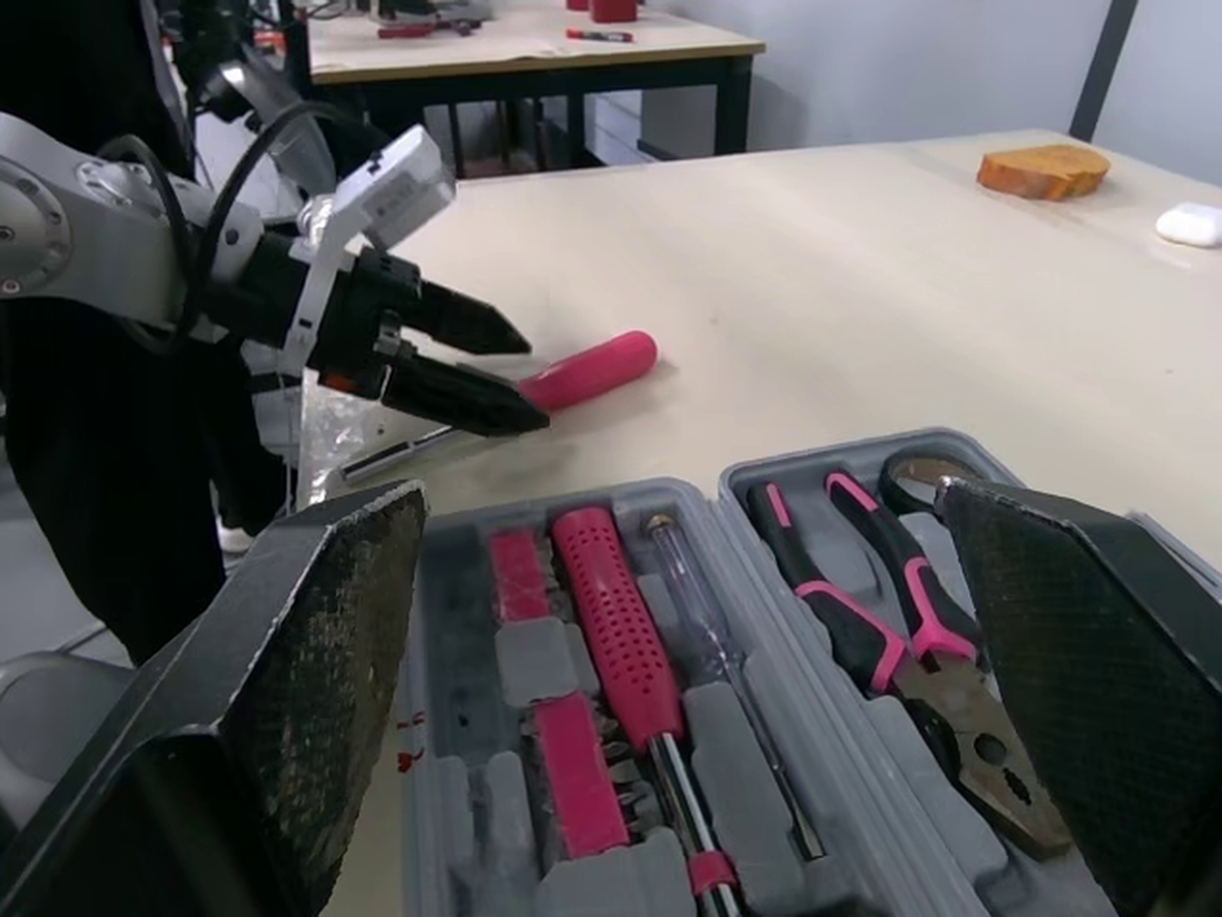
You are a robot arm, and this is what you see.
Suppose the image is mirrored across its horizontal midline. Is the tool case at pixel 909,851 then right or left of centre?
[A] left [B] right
B
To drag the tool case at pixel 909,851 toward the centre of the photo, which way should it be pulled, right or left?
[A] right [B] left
B
